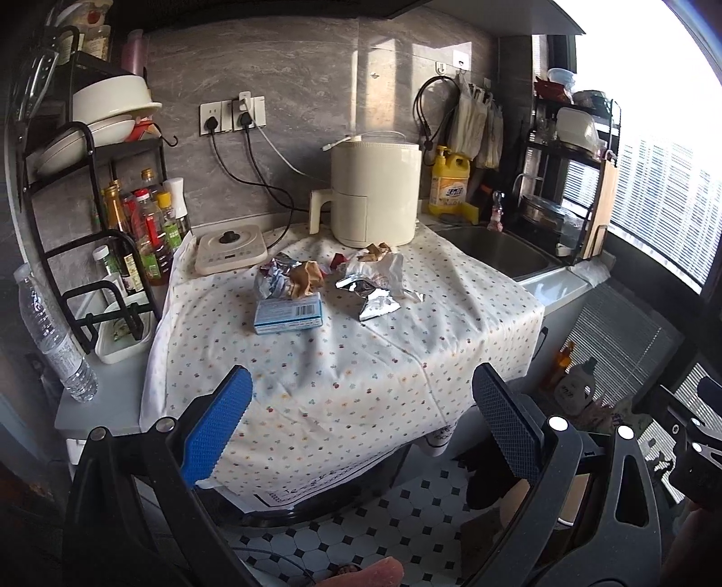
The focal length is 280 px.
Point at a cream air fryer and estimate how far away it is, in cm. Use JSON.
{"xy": [372, 196], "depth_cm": 58.4}
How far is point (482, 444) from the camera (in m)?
1.048
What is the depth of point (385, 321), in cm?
44.3
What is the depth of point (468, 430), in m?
0.785
